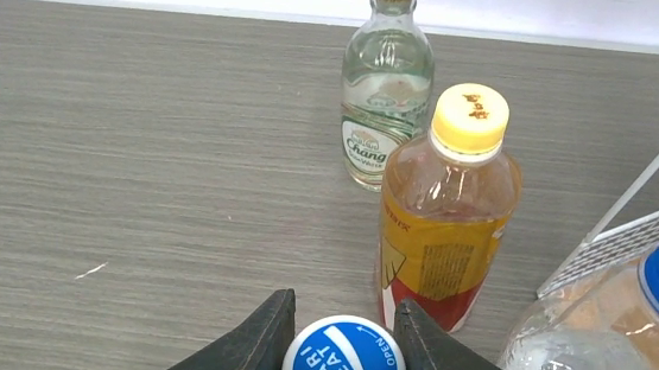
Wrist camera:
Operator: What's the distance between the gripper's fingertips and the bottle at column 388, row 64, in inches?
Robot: 7.9
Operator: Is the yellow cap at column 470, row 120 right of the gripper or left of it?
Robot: right
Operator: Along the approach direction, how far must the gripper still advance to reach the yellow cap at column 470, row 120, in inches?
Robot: 3.0
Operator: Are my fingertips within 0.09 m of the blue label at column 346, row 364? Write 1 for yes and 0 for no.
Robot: 1
